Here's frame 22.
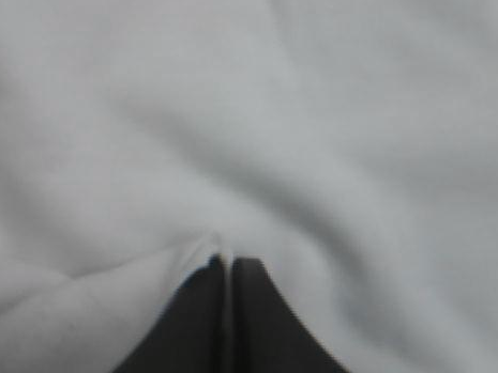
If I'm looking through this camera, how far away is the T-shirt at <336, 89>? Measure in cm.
~13 cm.
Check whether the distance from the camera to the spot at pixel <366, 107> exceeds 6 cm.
Yes.
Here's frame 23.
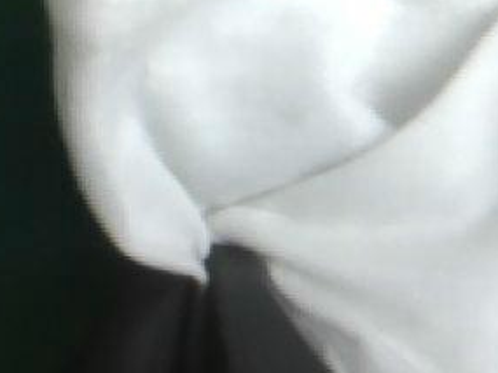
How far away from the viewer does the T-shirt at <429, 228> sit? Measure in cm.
~12 cm.
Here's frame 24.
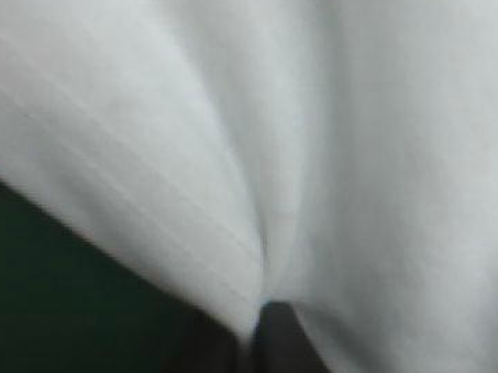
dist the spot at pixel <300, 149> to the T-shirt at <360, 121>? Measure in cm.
~1 cm.
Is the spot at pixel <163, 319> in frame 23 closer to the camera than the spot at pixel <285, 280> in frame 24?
Yes.
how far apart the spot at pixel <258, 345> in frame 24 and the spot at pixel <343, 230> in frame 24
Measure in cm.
~3 cm.
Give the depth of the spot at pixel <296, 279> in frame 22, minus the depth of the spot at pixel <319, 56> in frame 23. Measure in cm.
3 cm.
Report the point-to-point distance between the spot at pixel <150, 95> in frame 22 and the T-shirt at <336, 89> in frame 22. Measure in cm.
~5 cm.
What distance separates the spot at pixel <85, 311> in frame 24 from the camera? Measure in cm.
~11 cm.
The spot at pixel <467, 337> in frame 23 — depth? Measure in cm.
~13 cm.
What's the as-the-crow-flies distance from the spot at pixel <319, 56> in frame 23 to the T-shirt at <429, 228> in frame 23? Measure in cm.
~3 cm.
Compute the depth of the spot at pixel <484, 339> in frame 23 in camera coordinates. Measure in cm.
~13 cm.
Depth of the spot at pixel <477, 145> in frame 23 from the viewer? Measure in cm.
~12 cm.
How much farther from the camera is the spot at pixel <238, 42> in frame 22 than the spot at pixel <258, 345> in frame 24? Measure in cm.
2 cm.
